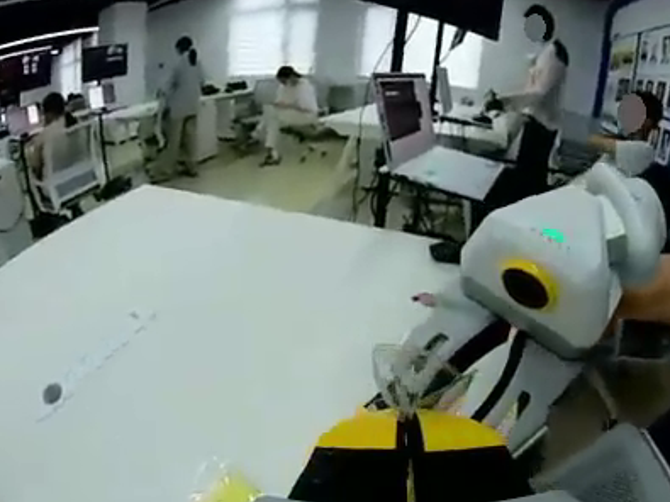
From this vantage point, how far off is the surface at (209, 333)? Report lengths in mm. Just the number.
527
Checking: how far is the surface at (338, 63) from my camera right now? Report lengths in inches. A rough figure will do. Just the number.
171
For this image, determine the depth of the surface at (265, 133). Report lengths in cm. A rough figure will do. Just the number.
376
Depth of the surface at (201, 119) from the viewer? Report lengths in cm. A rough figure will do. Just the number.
377
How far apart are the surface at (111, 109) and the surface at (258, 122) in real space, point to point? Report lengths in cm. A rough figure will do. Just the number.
182
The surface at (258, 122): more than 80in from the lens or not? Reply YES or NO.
YES
